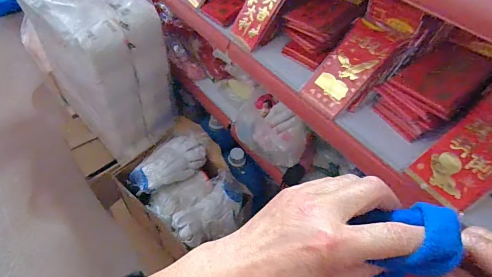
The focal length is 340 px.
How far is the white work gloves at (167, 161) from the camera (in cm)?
99.5
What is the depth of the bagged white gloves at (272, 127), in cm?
79.7
